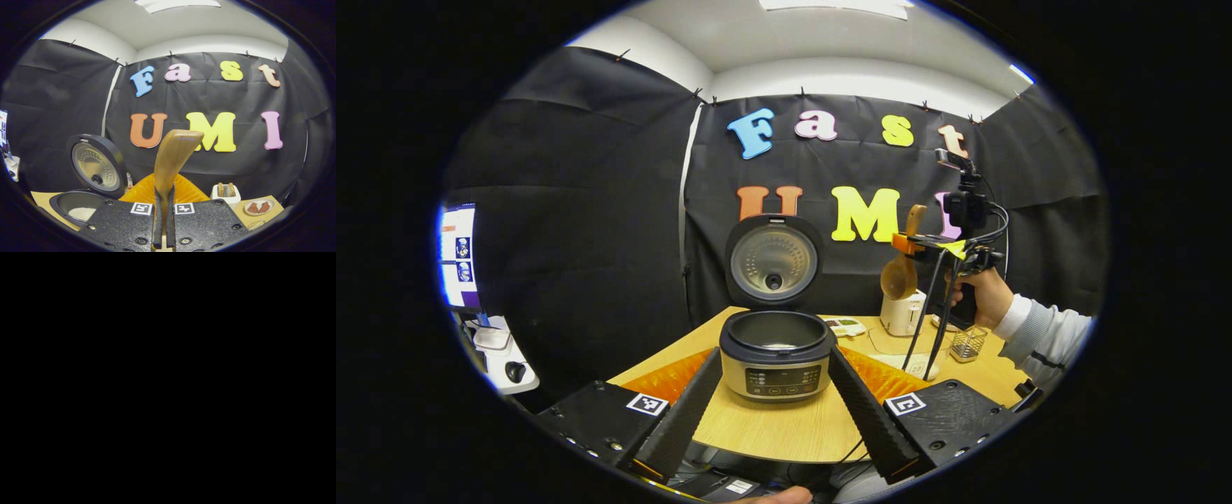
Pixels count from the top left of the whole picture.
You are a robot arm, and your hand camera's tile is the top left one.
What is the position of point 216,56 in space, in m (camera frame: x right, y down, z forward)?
(0.503, -0.801, 0.859)

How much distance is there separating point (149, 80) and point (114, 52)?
4.421ft

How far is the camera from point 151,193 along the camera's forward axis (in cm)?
8.4

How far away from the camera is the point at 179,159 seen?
87mm

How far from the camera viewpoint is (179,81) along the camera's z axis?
899 mm

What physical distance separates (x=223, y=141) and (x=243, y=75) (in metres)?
0.713

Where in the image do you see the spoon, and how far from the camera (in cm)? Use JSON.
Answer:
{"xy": [172, 157], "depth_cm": 8.6}

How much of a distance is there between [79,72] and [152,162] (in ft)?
3.996

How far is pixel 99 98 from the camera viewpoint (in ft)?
3.170

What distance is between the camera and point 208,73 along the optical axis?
850 millimetres

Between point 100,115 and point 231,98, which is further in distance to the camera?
point 100,115

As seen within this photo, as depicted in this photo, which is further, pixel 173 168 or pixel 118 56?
pixel 118 56

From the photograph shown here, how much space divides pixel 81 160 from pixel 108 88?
947 millimetres

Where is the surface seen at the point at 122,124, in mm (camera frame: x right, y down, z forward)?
(-380, -16, 898)

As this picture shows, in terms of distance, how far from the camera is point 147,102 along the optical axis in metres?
0.912

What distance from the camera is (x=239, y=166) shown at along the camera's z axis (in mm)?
597

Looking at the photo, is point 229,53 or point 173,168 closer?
point 173,168

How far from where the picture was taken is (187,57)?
938 millimetres
